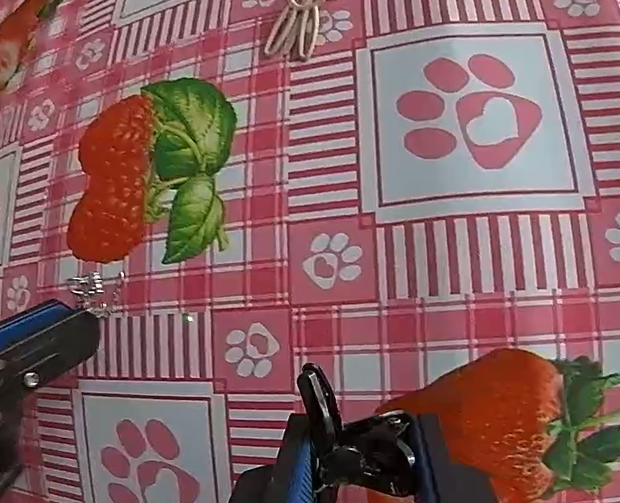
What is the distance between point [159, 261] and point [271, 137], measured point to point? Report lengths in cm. The distance from point [159, 261] to point [271, 137] is 6.3 centimeters.
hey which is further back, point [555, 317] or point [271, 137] Comparing point [555, 317] with point [271, 137], the object at greater depth is point [271, 137].
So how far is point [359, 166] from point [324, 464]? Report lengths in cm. Measured in 3D, the distance from point [359, 166] to point [324, 464] is 9.7 centimeters.
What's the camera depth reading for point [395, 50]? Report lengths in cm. The distance from the camera to point [395, 50] is 16.9 centimeters.
